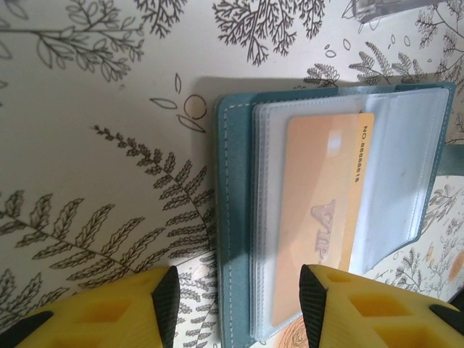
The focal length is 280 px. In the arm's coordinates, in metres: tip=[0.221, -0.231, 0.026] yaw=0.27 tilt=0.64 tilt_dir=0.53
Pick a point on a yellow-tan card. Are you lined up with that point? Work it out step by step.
Yellow-tan card: pixel (319, 217)
Going straight down, the gripper lands at: (228, 268)
Gap right in the image ≈ 0.043 m
Gap up in the image ≈ 0.008 m
Image right, in the arm's axes = (cos(yaw), sin(yaw)) = (cos(0.27), sin(0.27)) = (0.964, 0.267)
Image up, in the arm's axes = (-sin(yaw), cos(yaw)) = (-0.267, 0.964)
Move = gap right × image right + gap up × image up = 0.043 × (0.964, 0.267) + 0.008 × (-0.267, 0.964) = (0.039, 0.019) m
Target = tip + move = (0.221, -0.231) + (0.039, 0.019) = (0.260, -0.212) m
Distance to move = √(0.039² + 0.019²) = 0.043 m
Lined up (within 0.02 m)? 0.043 ≥ 0.02, so no
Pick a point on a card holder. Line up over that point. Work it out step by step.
Card holder: pixel (233, 217)
Going straight down, the gripper lands at: (228, 268)
Gap right in the image ≈ 0.002 m
Gap up in the image ≈ 0.019 m
Image right, in the arm's axes = (cos(yaw), sin(yaw)) = (cos(0.27), sin(0.27)) = (0.964, 0.267)
Image up, in the arm's axes = (-sin(yaw), cos(yaw)) = (-0.267, 0.964)
Move = gap right × image right + gap up × image up = 0.002 × (0.964, 0.267) + 0.019 × (-0.267, 0.964) = (-0.003, 0.019) m
Target = tip + move = (0.221, -0.231) + (-0.003, 0.019) = (0.218, -0.212) m
Distance to move = √((-0.003)² + 0.019²) = 0.019 m
Lined up already (within 0.02 m)? 0.019 < 0.02, so yes
